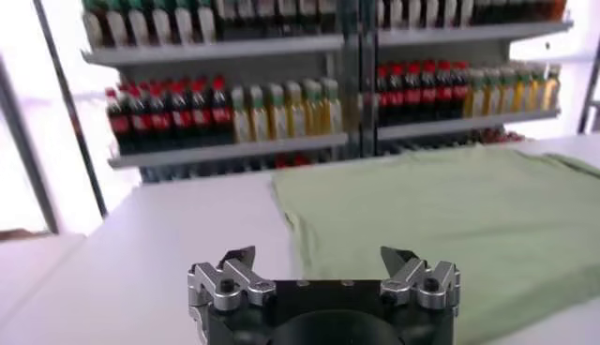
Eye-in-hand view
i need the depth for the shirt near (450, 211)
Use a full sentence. Seen from the camera, the shirt near (450, 211) lies at a depth of 0.463 m.
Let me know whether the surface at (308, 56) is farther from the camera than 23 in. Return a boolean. true
